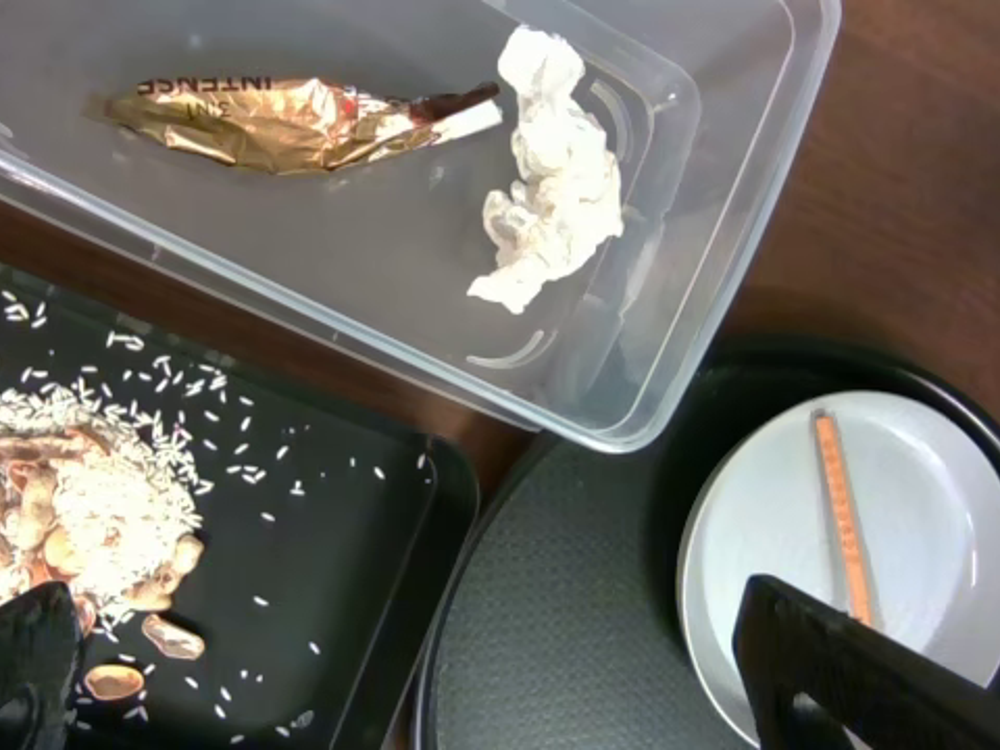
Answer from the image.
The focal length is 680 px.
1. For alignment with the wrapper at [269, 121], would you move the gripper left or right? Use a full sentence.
To reach the wrapper at [269, 121], the hand has to go left.
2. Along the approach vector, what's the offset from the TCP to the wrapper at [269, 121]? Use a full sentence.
Along the tool axis, the wrapper at [269, 121] sits beyond the tool tip by 0.225 m.
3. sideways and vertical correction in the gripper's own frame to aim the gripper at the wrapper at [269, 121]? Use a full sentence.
To center the wrapper at [269, 121] on the tool axis, the gripper moves 0.059 m left and 0.044 m up.
